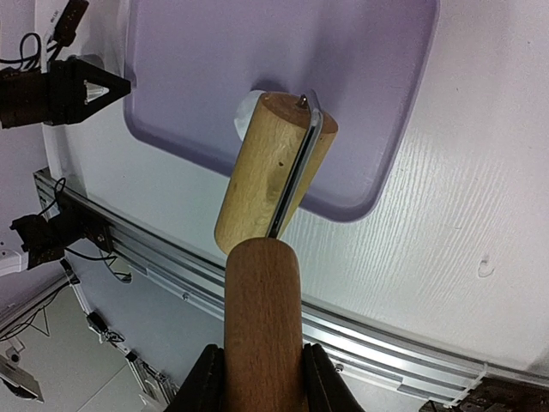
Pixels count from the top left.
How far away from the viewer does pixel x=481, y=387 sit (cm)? 24.5 cm
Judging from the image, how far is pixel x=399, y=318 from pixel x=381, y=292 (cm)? 4.1 cm
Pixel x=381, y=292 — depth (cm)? 27.8 cm
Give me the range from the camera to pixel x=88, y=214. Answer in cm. 46.6 cm
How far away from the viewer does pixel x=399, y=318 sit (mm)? 280 mm
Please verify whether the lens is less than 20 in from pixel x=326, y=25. Yep
